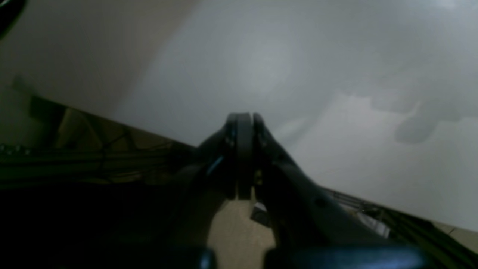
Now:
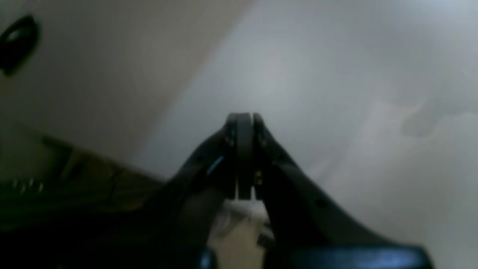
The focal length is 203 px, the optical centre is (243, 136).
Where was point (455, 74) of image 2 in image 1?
[456, 12]
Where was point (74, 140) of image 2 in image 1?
[56, 97]
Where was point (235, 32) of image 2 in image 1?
out of view
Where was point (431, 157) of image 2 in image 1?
[426, 99]
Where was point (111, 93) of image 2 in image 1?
[94, 47]
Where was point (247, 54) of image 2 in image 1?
out of view
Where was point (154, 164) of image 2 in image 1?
[140, 119]
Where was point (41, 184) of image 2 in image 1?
[27, 150]
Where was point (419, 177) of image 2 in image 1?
[413, 120]
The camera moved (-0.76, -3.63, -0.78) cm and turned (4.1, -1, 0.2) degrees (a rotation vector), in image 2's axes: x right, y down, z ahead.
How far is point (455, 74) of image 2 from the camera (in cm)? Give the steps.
Same point in image 1: (456, 12)
Lens distortion: too large to triangulate
Estimated depth ≈ 17.2 cm
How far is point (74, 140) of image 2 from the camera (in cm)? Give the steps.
Same point in image 1: (56, 97)
Lens distortion: small
Without the rotation = (56, 97) rotated by (-4.1, 1, -0.2) degrees = (64, 113)
Disparity in y = 113 − 140 = -27 px
Pixels from centre = 113 − 136 = -23 px
Depth = (focal length × move down − pixels from centre × move ahead) / disparity = (203 × (-3.63) − (-23) × (-0.78)) / (-27) = (-736.89 − 17.94) / (-27) = -754.83 / (-27) = 28.0 cm
